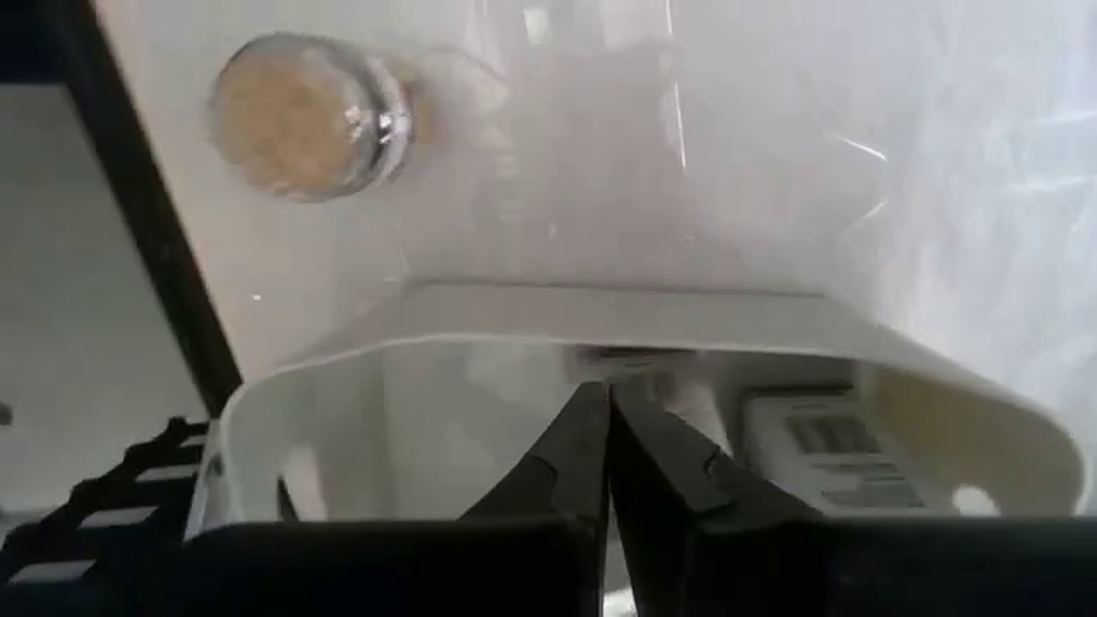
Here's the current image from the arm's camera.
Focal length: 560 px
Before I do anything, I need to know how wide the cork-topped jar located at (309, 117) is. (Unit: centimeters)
5.2 cm, roughly.
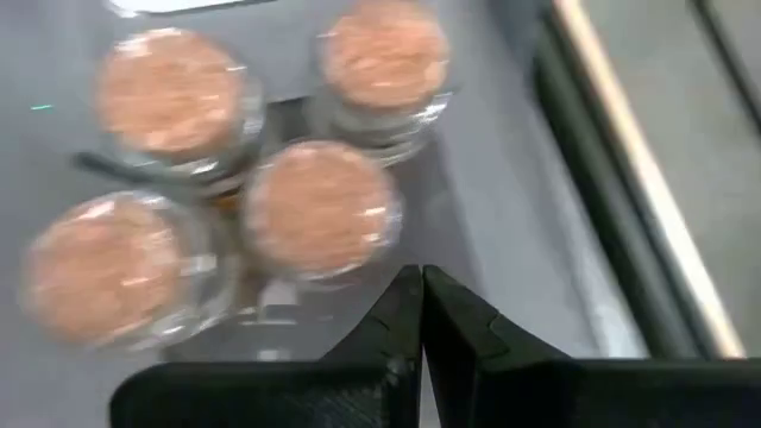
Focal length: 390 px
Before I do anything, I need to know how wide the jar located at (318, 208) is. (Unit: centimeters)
3.6 cm, roughly.
